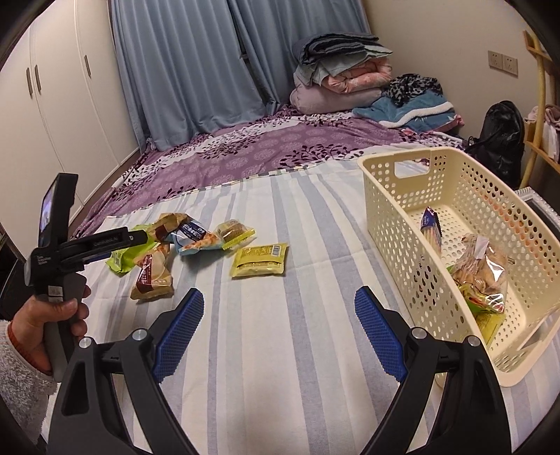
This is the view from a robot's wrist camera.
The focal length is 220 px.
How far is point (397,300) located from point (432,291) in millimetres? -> approximately 73 millimetres
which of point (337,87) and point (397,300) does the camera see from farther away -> point (337,87)
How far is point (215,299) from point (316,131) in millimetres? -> approximately 935 millimetres
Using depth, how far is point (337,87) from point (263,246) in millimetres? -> approximately 1151 millimetres
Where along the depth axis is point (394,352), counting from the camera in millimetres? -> approximately 65 millimetres
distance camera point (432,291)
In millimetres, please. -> approximately 137 millimetres
